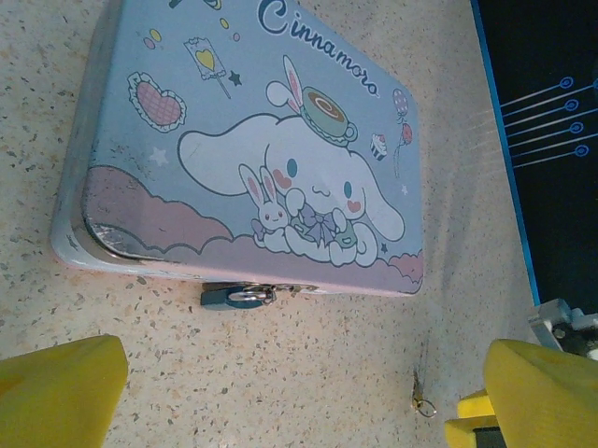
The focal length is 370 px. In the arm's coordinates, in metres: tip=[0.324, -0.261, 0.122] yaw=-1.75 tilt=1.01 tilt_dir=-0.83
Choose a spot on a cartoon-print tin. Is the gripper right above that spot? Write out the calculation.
Cartoon-print tin: pixel (252, 140)
Going straight down, the gripper lands at: (142, 340)
Error right in the image ~ 0.004 m
Error up in the image ~ 0.076 m
Image right, in the arm's axes = (cos(yaw), sin(yaw)) = (cos(-1.75), sin(-1.75)) = (-0.178, -0.984)
Image up, in the arm's axes = (-sin(yaw), cos(yaw)) = (0.984, -0.178)
Move = error right * image right + error up * image up = 0.004 * (-0.178, -0.984) + 0.076 * (0.984, -0.178) = (0.074, -0.017) m
Target = tip + move = (0.324, -0.261) + (0.074, -0.017) = (0.398, -0.278) m
Length of the move = sqrt(0.074**2 + (-0.017)**2) = 0.076 m
Lined up (within 0.02 m)? 0.076 >= 0.02, so no
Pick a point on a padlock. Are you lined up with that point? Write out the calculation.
Padlock: pixel (234, 296)
Going straight down, the gripper lands at: (142, 340)
Error right in the image ~ 0.029 m
Error up in the image ~ 0.020 m
Image right, in the arm's axes = (cos(yaw), sin(yaw)) = (cos(-1.75), sin(-1.75)) = (-0.178, -0.984)
Image up, in the arm's axes = (-sin(yaw), cos(yaw)) = (0.984, -0.178)
Move = error right * image right + error up * image up = 0.029 * (-0.178, -0.984) + 0.020 * (0.984, -0.178) = (0.015, -0.032) m
Target = tip + move = (0.324, -0.261) + (0.015, -0.032) = (0.339, -0.293) m
Length of the move = sqrt(0.015**2 + (-0.032)**2) = 0.035 m
Lined up (within 0.02 m)? 0.035 >= 0.02, so no
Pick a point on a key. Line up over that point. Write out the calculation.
Key: pixel (422, 399)
Going straight down, the gripper lands at: (142, 340)
Error right in the image ~ 0.247 m
Error up in the image ~ -0.056 m
Image right, in the arm's axes = (cos(yaw), sin(yaw)) = (cos(-1.75), sin(-1.75)) = (-0.178, -0.984)
Image up, in the arm's axes = (-sin(yaw), cos(yaw)) = (0.984, -0.178)
Move = error right * image right + error up * image up = 0.247 * (-0.178, -0.984) + (-0.056) * (0.984, -0.178) = (-0.099, -0.233) m
Target = tip + move = (0.324, -0.261) + (-0.099, -0.233) = (0.225, -0.494) m
Length of the move = sqrt((-0.099)**2 + (-0.233)**2) = 0.253 m
Lined up already (within 0.02 m)? 0.253 >= 0.02, so no
